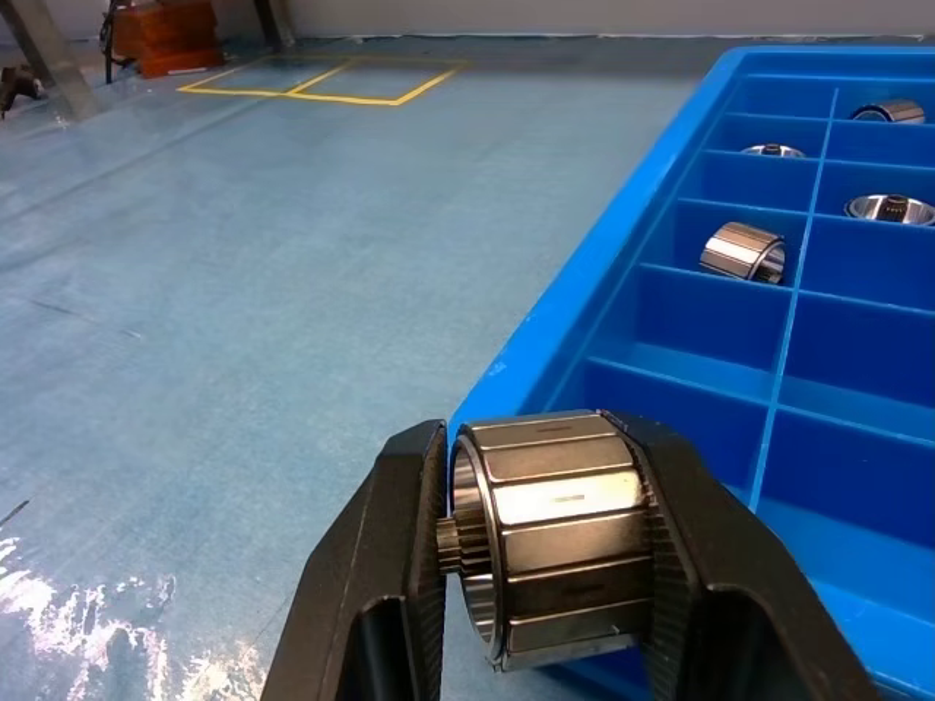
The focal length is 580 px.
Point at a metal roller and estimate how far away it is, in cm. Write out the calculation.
Pixel: (741, 251)
Edge pixels: (706, 242), (784, 262)
Apparent size = √((784 - 706)² + (262 - 242)²) = 81 px
True size ≈ 2.9 cm
Distance from the camera = focal length · true size / apparent size = 580 · 2.9 / 81 = 20.8 cm
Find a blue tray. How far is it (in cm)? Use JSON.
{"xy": [810, 386], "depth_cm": 19.0}
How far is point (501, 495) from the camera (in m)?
0.075
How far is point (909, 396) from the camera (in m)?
0.179
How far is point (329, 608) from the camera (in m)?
0.061
